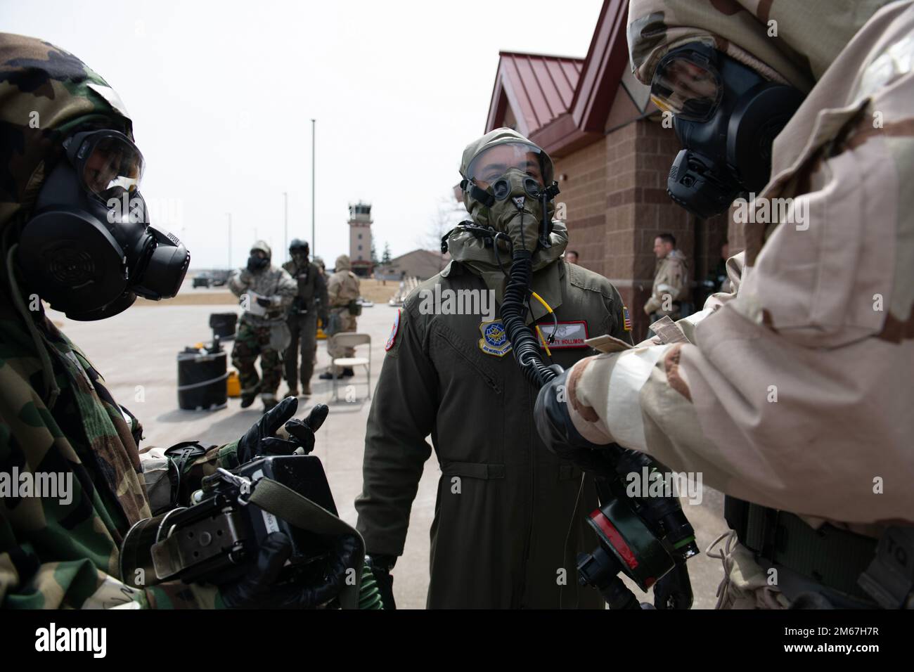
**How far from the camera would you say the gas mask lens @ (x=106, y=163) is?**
92.3 centimetres

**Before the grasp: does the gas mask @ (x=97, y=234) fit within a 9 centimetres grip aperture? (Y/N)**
N

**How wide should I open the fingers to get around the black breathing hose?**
4.3 centimetres

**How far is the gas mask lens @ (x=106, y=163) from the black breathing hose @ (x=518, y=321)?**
69.7 centimetres

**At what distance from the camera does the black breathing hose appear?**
121.2 centimetres

